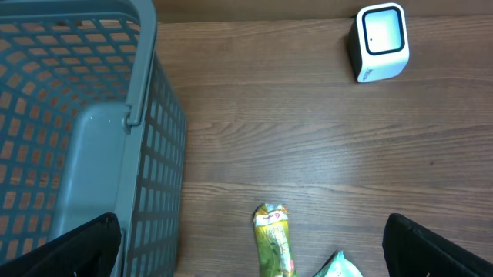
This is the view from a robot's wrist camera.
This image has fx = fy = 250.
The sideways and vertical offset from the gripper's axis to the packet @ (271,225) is 0.04 m to the right and 0.24 m down.
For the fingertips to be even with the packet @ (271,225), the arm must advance 0.24 m.
